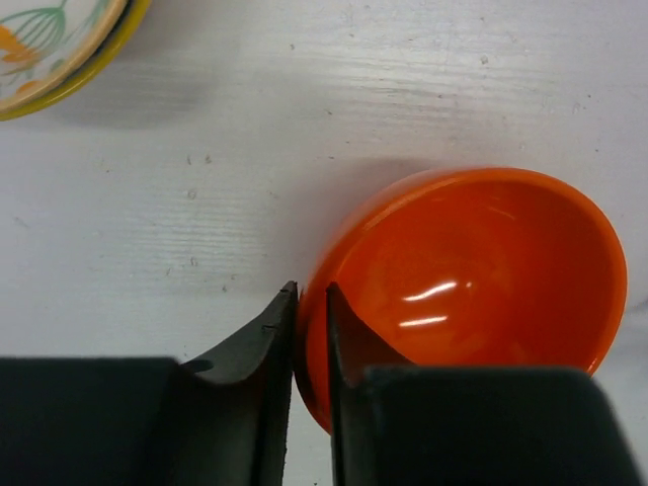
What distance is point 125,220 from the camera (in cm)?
16.8

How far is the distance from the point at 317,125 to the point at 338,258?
0.235ft

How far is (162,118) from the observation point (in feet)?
0.509

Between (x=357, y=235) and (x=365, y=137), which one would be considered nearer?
(x=357, y=235)

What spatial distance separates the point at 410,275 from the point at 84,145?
0.466 feet

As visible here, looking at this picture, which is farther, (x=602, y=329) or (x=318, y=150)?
(x=318, y=150)

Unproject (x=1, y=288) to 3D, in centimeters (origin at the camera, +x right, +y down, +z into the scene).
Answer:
(-14.7, 1.9, 17.4)

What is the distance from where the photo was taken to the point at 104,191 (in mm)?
163

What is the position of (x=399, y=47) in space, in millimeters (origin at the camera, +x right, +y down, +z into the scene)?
(27, -77, 151)

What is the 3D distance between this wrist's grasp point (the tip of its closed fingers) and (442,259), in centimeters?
5.9

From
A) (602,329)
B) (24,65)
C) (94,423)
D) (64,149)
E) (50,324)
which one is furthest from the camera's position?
(50,324)

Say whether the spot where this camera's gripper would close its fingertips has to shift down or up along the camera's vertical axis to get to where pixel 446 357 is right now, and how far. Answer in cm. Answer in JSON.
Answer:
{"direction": "down", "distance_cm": 2.4}

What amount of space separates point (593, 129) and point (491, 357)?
10.7 centimetres

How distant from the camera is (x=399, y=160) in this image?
166mm

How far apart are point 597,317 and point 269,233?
0.422ft

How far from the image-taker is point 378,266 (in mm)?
158

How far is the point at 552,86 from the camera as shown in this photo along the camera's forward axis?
0.159 meters

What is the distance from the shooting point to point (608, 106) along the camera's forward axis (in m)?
0.163

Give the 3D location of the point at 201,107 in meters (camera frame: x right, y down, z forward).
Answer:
(-0.051, -0.055, 0.155)

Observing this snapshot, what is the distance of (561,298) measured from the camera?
0.478 ft

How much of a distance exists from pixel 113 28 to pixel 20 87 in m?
0.026

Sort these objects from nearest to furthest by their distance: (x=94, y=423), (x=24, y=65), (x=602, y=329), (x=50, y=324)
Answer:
(x=94, y=423)
(x=24, y=65)
(x=602, y=329)
(x=50, y=324)

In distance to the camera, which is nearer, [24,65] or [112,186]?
[24,65]

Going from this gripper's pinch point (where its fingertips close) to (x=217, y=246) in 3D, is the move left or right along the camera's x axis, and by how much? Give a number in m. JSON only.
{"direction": "left", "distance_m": 0.042}

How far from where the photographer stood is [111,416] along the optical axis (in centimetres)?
3.2

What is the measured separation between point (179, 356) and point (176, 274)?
43mm

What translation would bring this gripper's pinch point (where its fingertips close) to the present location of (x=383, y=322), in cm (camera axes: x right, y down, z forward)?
(3.0, 0.8, 1.7)
